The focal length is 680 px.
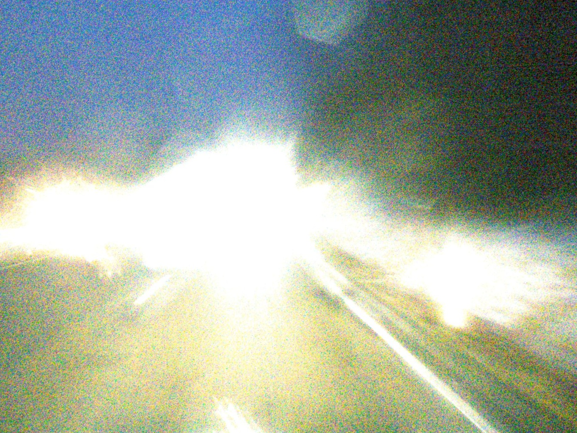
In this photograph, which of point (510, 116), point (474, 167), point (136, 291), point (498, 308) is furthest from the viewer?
point (474, 167)

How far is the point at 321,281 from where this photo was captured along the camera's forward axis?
1399 cm

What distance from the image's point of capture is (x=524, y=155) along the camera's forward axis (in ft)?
51.1

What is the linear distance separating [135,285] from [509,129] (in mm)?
10073

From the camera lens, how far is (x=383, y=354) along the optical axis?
7.33 metres

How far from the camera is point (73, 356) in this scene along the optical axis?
22.3 feet

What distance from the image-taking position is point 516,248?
11783 millimetres

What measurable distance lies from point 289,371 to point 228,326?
2060 millimetres

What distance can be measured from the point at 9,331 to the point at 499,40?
45.0 ft

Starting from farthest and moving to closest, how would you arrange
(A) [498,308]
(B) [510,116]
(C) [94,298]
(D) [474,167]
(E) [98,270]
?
(D) [474,167] → (B) [510,116] → (E) [98,270] → (C) [94,298] → (A) [498,308]

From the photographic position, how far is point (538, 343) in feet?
25.2

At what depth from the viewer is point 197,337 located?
7859mm

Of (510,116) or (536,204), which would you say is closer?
(536,204)

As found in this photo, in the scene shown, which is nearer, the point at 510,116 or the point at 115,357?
the point at 115,357

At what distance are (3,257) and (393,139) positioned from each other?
18.2 metres

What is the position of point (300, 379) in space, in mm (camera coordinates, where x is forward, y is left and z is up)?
(6171, -110, -1393)

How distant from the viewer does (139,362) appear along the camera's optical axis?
6.50 metres

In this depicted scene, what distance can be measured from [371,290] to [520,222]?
4227 millimetres

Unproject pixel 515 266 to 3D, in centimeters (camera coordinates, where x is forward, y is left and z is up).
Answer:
(1102, -360, -75)

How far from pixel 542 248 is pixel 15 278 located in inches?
387

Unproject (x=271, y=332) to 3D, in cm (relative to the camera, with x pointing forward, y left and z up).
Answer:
(826, 20, -133)

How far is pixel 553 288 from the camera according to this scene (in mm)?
9257

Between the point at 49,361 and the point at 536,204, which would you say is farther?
the point at 536,204
